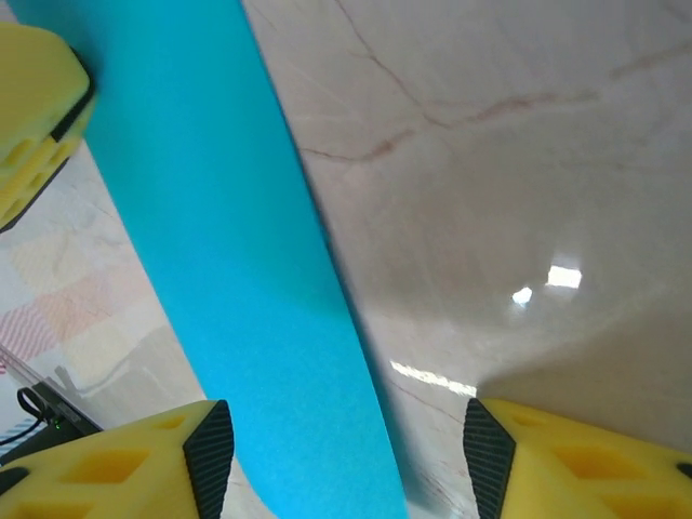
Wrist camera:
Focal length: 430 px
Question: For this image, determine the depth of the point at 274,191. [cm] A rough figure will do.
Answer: 10

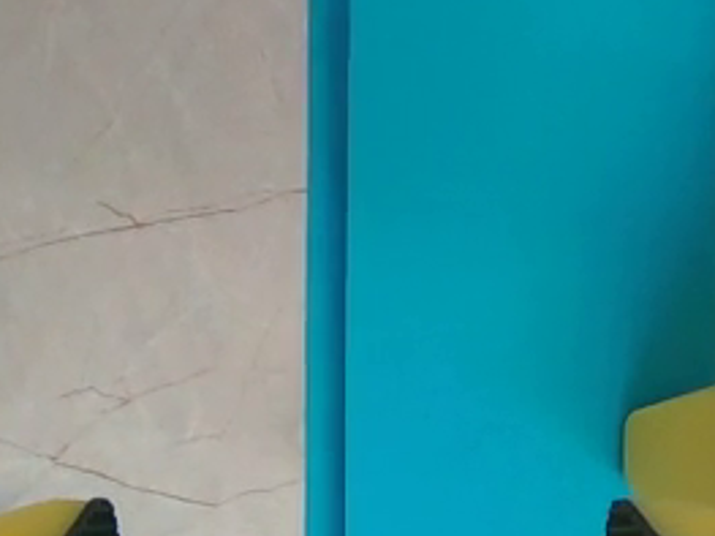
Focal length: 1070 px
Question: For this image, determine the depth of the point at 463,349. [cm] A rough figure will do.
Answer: 21

